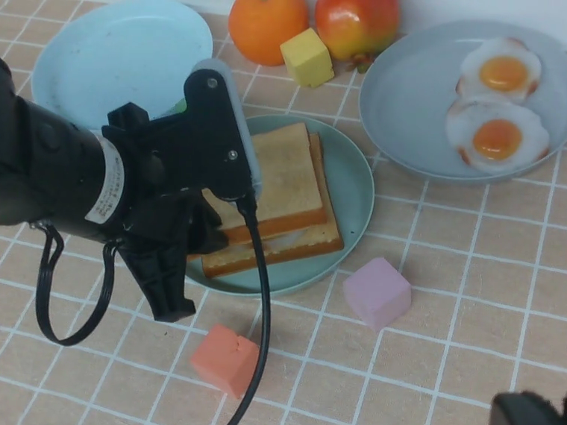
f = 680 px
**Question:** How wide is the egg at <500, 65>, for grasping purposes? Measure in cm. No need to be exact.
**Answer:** 7 cm.

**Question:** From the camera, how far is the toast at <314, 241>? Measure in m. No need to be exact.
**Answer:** 0.53 m.

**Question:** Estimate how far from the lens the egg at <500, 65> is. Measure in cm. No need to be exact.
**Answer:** 61 cm.

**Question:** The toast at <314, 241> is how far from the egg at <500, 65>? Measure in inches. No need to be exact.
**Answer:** 10 in.

